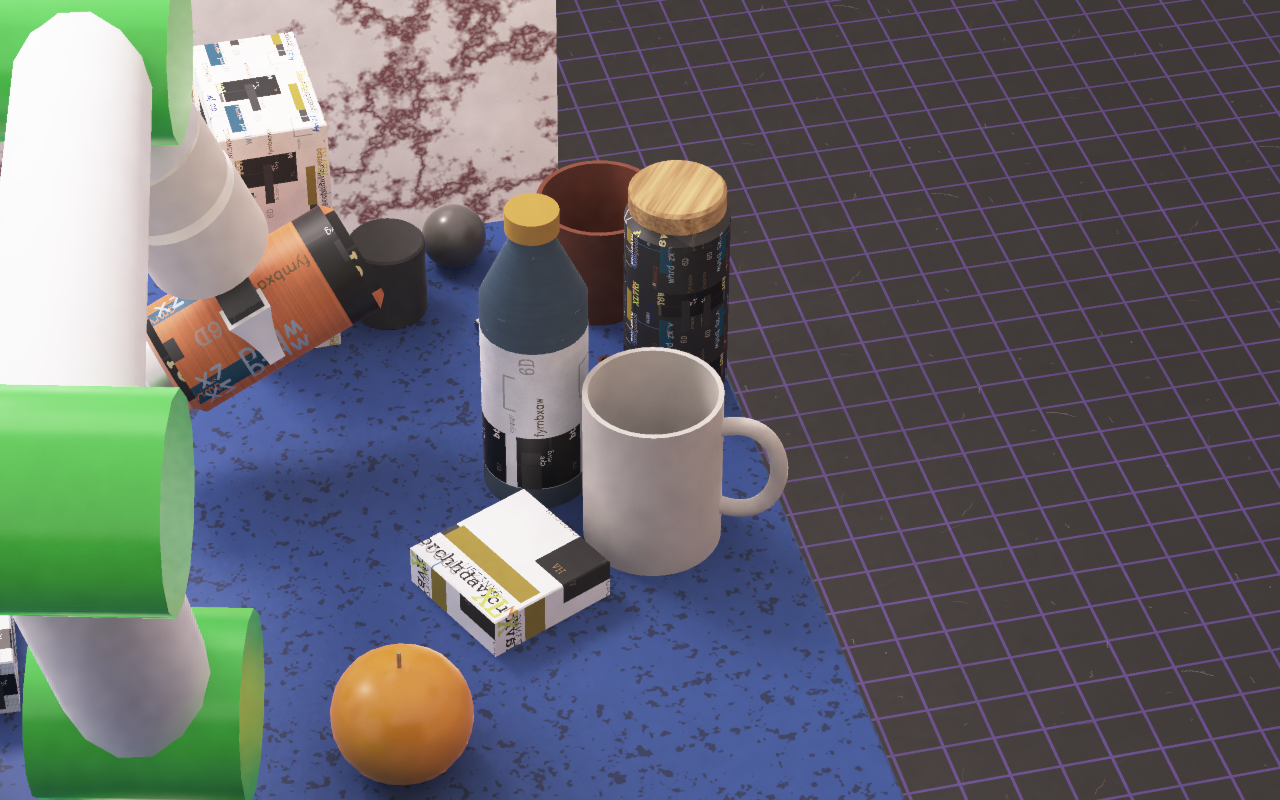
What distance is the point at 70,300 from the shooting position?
140.4 cm

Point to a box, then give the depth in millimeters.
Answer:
(510, 572), 1857 millimeters

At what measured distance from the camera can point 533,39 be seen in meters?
2.47

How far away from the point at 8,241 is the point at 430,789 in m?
0.43

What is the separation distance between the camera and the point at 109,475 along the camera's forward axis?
1.29 meters

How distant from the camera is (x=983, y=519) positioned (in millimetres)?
2854

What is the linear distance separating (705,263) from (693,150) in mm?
1329

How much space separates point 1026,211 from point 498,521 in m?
1.39

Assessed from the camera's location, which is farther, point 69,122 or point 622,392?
point 622,392

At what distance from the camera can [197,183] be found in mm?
1772

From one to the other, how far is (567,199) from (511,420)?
21.7cm

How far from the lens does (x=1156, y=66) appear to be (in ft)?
11.05

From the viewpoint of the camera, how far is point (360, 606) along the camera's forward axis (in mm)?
1874

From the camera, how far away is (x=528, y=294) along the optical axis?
184.6cm

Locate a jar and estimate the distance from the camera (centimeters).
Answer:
(300, 299), 188.1 centimeters

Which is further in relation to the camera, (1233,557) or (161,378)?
(1233,557)

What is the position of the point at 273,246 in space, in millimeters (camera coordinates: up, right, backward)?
(85, -203, -1890)

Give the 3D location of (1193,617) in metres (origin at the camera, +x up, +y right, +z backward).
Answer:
(-0.176, 0.448, -2.764)

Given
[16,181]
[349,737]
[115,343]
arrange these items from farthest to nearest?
1. [349,737]
2. [16,181]
3. [115,343]
